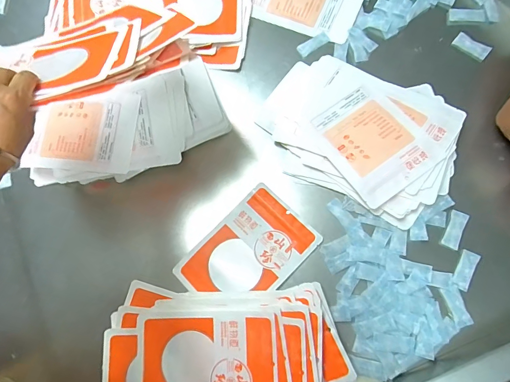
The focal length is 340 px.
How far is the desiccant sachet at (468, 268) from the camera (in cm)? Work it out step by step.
Edge pixels: (473, 252), (458, 288)
Actual size ≈ 6.8 cm
Size in pixels = sqrt((473 - 458)^2 + (288 - 252)^2) = 39 px
Depth = focal length * actual size / size in pixels = 340 * 6.8 / 39 = 59.3 cm
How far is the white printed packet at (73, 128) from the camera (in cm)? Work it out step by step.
Edge pixels: (20, 166), (140, 96)
Actual size ≈ 27.7 cm
Size in pixels = sqrt((140 - 20)^2 + (166 - 96)^2) = 139 px
Depth = focal length * actual size / size in pixels = 340 * 27.7 / 139 = 67.8 cm
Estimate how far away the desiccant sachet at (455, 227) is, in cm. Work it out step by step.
Edge pixels: (461, 212), (448, 248)
Actual size ≈ 6.9 cm
Size in pixels = sqrt((461 - 448)^2 + (248 - 212)^2) = 38 px
Depth = focal length * actual size / size in pixels = 340 * 6.9 / 38 = 61.7 cm
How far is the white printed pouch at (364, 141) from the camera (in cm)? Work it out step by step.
Edge pixels: (317, 88), (404, 187)
Actual size ≈ 25.0 cm
Size in pixels = sqrt((404 - 317)^2 + (187 - 88)^2) = 132 px
Depth = focal length * actual size / size in pixels = 340 * 25.0 / 132 = 64.4 cm
